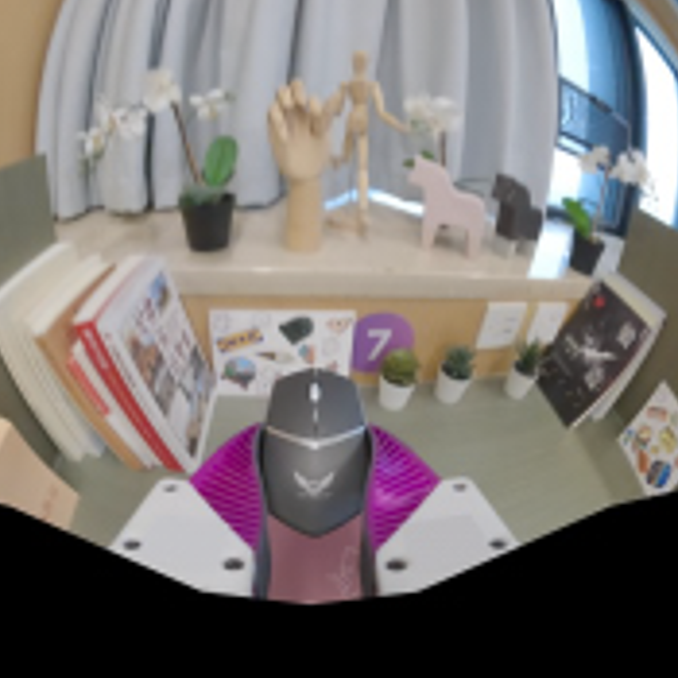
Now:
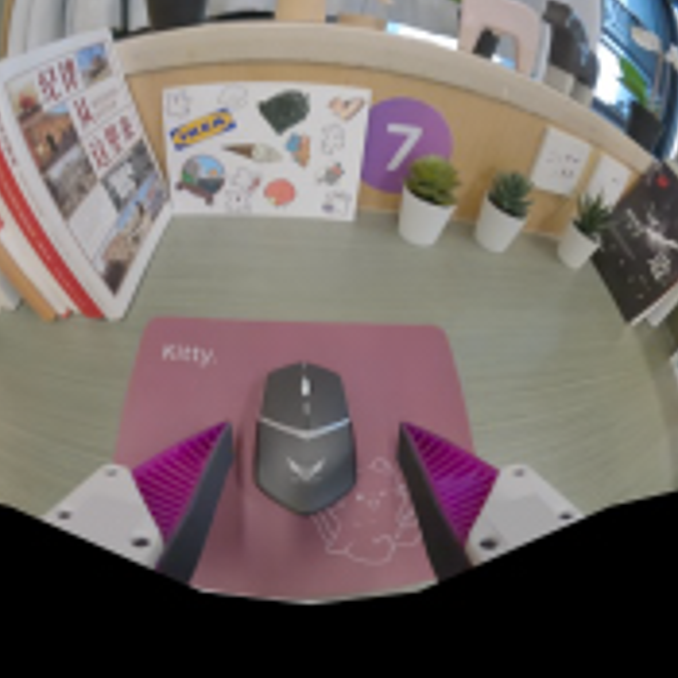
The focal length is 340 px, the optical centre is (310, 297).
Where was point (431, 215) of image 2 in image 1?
[399, 392]
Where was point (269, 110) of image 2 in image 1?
[286, 329]
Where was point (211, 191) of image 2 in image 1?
[245, 381]
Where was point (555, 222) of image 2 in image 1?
[503, 365]
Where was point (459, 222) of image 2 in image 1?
[423, 384]
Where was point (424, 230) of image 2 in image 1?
[396, 399]
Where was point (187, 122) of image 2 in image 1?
[228, 335]
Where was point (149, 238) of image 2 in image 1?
[206, 415]
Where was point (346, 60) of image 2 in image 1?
[338, 293]
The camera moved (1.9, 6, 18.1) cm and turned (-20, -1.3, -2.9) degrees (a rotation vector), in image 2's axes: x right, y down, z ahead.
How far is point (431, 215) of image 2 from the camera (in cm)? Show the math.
Match in image 1: (399, 392)
Lens distortion: too large to triangulate
Depth ≈ 33.0 cm
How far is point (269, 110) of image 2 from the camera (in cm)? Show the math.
Match in image 1: (286, 329)
Lens distortion: too large to triangulate
Depth ≈ 30.1 cm
